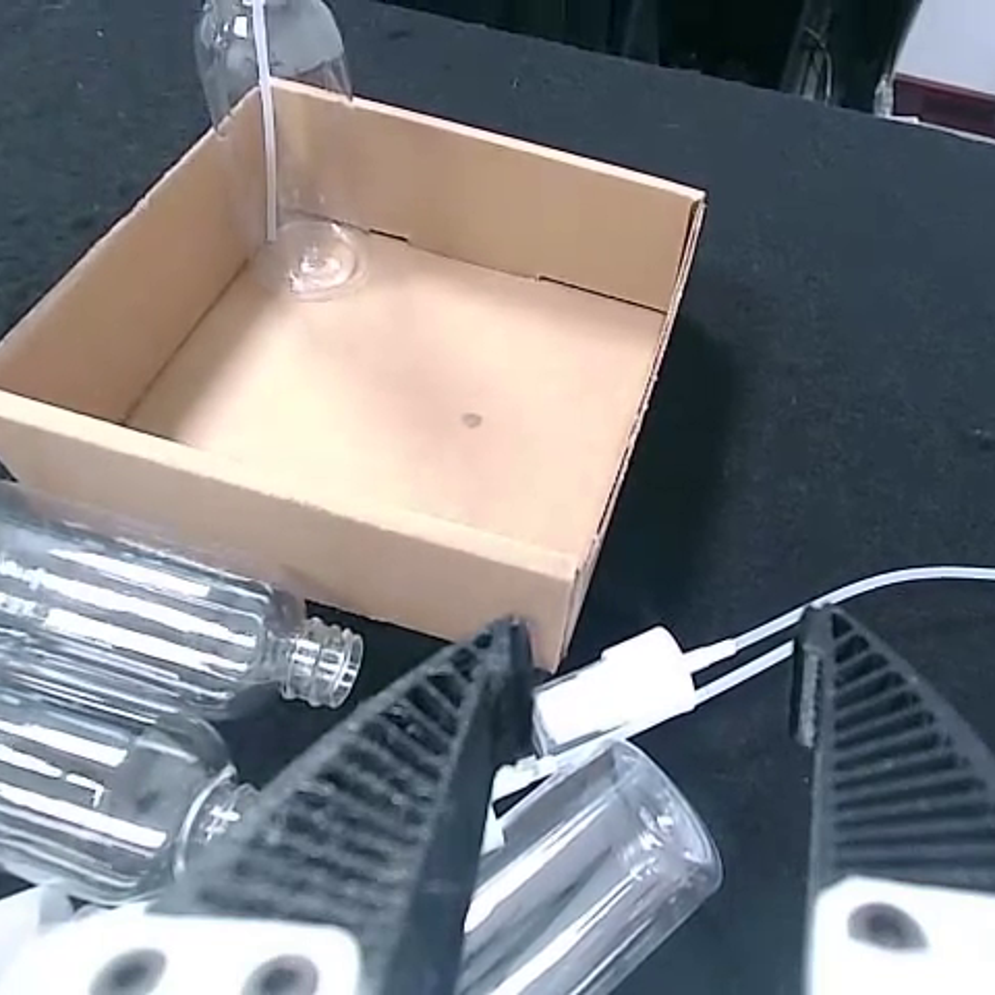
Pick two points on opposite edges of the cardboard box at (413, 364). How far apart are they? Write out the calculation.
True size ≈ 15.8 cm
Edge pixels: (83, 258), (635, 436)
Size in the image = √((635 - 83)² + (436 - 258)²) = 580 px
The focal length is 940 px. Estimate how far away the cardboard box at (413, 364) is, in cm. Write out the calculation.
Distance from the camera = focal length · true size / size in the image = 940 · 15.8 / 580 = 25.6 cm
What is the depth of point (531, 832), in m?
0.214
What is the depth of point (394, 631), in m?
0.252
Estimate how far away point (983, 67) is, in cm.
148.4
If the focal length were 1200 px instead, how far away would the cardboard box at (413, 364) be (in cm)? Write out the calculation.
Distance from the camera = focal length · true size / size in the image = 1200 · 15.8 / 580 = 32.7 cm
